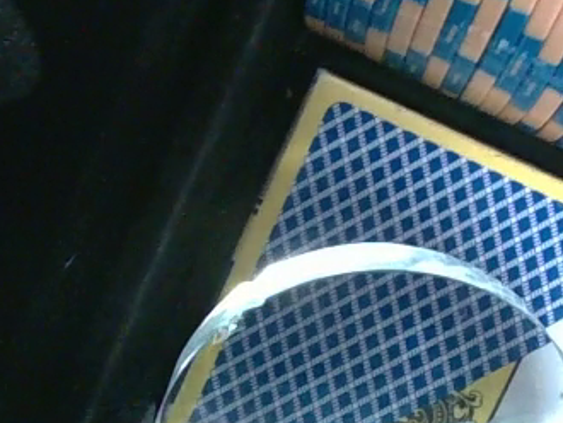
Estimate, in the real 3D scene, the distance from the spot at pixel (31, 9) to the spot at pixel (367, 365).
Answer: 6.9 cm
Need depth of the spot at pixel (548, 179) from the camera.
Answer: The depth is 10.1 cm.
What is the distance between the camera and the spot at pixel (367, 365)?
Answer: 10.0 cm or so.
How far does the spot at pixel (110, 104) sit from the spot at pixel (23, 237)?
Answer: roughly 2.3 cm
